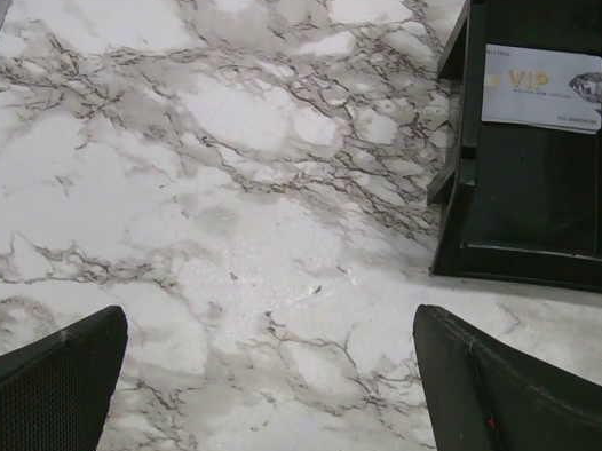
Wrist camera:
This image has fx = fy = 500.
> How far ahead of the fingertips, along the approach axis, is the silver VIP card in centimetres? Just the number.
21.7
> Does the silver VIP card lie on the left-hand or right-hand side of the gripper?
right
